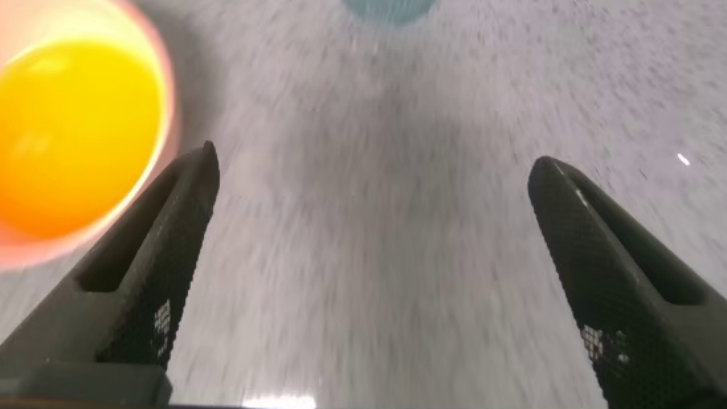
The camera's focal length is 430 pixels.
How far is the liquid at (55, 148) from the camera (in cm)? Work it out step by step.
True size ≈ 11.7 cm
Edge pixels: (16, 228), (108, 46)
Apparent size = √((108 - 16)² + (228 - 46)²) = 204 px
Depth = focal length × true size / apparent size = 430 × 11.7 / 204 = 24.7 cm
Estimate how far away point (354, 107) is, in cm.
28.9
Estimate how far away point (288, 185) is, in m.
0.28
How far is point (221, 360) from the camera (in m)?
0.26
